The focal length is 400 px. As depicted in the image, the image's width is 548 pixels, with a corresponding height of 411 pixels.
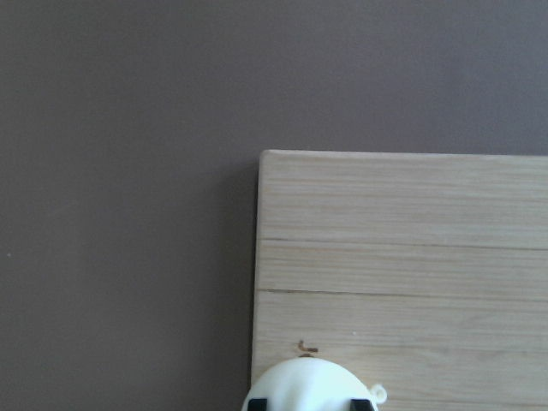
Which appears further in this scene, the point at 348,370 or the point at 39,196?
the point at 39,196

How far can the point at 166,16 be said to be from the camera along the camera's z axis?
0.671 feet

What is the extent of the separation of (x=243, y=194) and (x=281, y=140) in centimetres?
3.3

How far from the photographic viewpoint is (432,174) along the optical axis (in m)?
0.180

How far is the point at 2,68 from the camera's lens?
0.205 meters

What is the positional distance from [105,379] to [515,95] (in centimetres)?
24.8

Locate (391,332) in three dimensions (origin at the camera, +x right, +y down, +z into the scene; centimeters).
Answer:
(5.2, 5.7, 17.6)

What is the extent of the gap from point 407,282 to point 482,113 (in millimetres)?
94

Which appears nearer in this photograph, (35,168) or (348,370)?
(348,370)

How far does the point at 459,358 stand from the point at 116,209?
17.6 centimetres

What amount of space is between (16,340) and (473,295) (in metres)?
0.221

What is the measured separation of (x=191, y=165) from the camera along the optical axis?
0.200m

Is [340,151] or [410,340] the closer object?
[410,340]

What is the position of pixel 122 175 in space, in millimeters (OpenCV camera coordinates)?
(-77, -15, 201)

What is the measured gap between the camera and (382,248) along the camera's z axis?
0.178m

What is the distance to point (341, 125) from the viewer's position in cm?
19.9

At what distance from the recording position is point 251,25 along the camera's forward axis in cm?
20.3

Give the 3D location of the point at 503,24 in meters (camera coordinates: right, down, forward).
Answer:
(0.116, -0.091, 0.199)

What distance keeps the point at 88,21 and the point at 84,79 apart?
0.100ft

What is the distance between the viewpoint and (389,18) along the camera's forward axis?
20.1 centimetres

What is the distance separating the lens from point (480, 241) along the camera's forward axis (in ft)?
0.581
